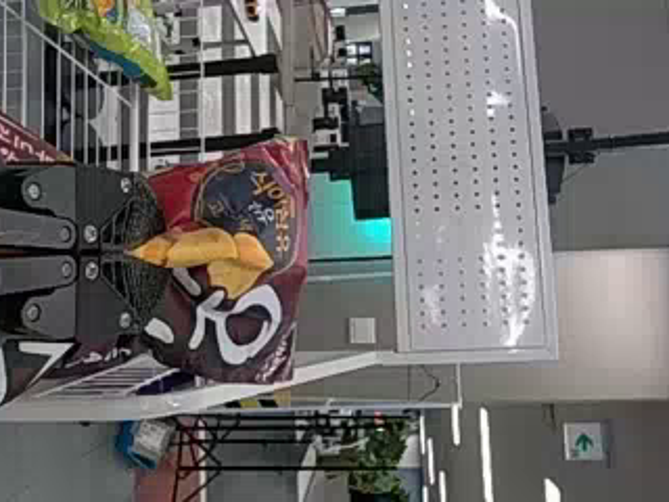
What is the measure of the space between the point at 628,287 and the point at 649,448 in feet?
3.318

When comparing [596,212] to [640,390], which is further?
[596,212]

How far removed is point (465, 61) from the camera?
1.953 ft

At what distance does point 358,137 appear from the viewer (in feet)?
5.257

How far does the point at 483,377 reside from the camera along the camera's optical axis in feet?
7.085

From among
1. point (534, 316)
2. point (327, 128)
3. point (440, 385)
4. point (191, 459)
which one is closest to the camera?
point (534, 316)

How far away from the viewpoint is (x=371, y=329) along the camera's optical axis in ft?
7.315

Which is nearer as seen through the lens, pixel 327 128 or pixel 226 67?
pixel 226 67

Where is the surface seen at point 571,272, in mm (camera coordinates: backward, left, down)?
(-2180, -1127, 105)

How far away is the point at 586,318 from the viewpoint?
2153 mm

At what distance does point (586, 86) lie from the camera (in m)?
2.996

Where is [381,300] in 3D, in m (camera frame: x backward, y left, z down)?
(-2.244, -0.229, 0.242)

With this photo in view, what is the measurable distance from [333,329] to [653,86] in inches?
80.44

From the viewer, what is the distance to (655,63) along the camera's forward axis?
2.316 m

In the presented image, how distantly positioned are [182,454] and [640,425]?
2.634m

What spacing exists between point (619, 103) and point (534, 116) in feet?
8.429

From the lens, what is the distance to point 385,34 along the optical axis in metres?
0.599

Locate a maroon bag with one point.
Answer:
[274, 300]
